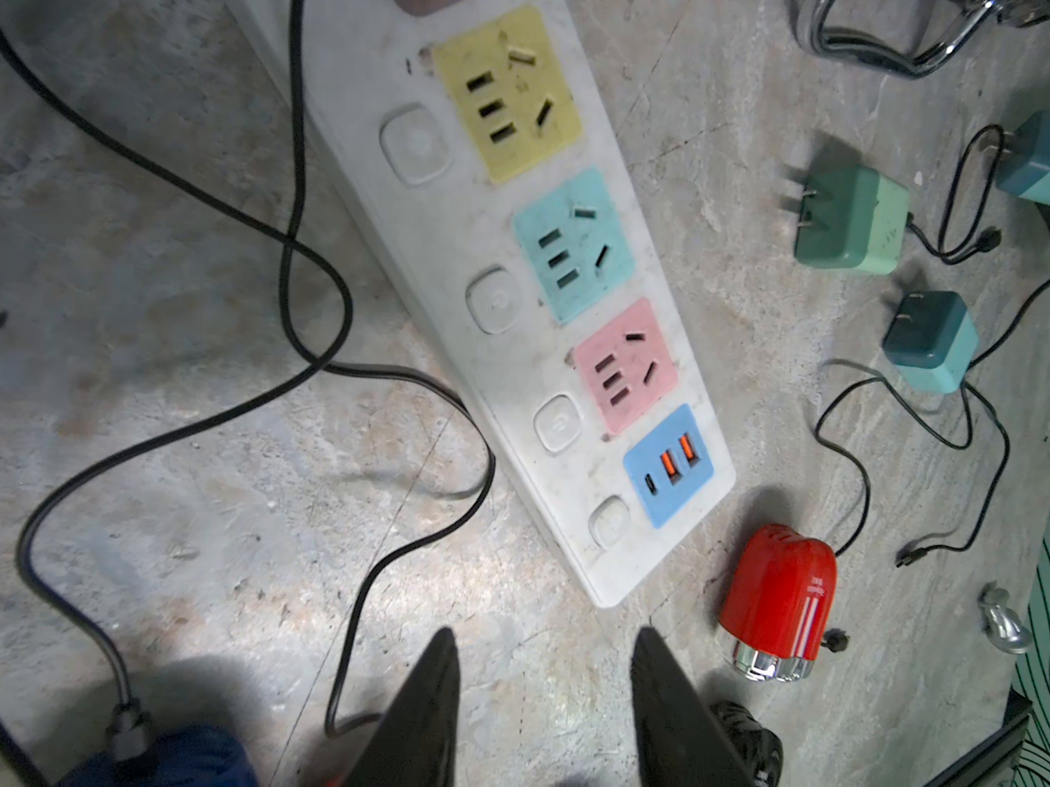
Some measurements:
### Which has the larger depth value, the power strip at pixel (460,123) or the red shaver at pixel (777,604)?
the red shaver

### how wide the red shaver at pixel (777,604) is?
4.8 cm

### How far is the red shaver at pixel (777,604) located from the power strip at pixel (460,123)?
23.3 cm

